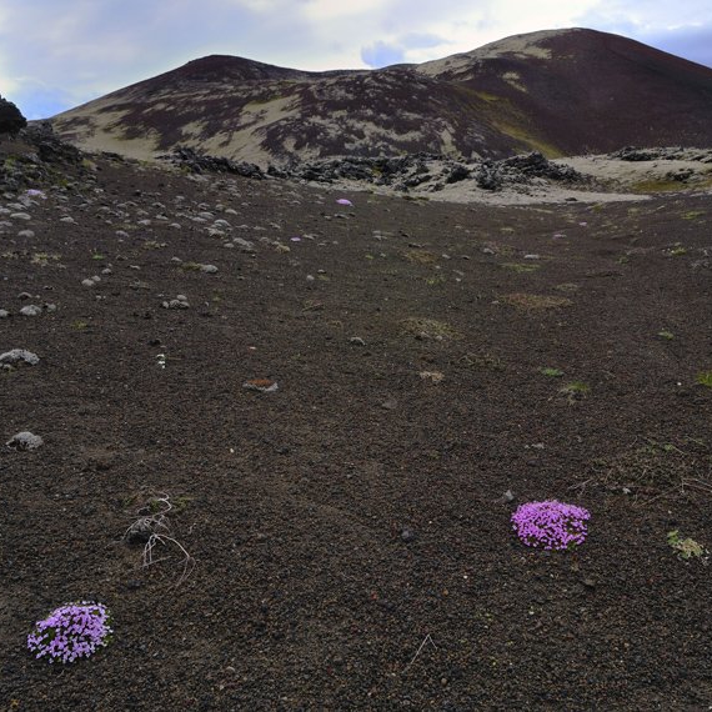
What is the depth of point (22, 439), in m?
4.02
